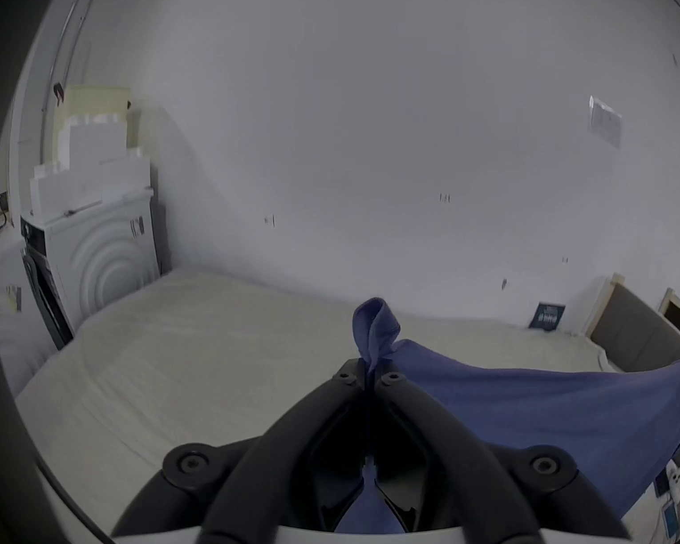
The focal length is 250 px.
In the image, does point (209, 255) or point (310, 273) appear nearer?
point (310, 273)

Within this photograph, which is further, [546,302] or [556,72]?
[546,302]

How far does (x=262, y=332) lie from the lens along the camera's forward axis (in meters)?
0.77

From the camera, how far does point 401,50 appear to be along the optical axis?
2.001 ft

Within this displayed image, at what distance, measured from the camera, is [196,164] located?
94.8 cm

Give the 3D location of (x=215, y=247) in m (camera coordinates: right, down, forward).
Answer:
(-0.583, -0.106, 1.093)

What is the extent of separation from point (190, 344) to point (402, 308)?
31.06 inches

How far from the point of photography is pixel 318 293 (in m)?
1.06

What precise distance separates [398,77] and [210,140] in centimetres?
78.6

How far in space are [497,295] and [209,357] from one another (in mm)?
1057

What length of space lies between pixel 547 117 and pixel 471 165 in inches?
15.00

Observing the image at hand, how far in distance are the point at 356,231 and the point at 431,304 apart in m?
0.43

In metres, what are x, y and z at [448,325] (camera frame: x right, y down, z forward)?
(0.419, 0.218, 0.912)

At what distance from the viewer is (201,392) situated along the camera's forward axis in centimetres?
52.8

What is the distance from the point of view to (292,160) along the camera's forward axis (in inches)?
33.86

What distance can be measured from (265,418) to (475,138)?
1026mm

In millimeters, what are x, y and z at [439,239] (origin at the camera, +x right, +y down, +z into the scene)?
(362, -116, 865)

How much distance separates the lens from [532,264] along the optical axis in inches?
32.27

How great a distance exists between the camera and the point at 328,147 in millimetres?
816

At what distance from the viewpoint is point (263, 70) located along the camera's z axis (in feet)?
2.39

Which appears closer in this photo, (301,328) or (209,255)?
(301,328)
